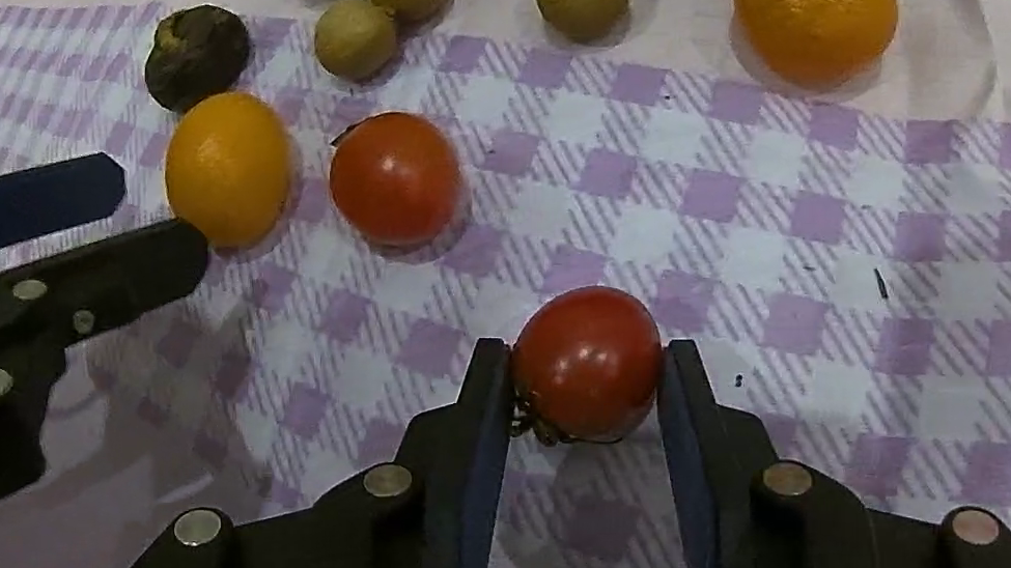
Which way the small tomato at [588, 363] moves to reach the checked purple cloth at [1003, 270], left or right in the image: right.
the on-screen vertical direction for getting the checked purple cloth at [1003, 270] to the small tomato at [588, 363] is down
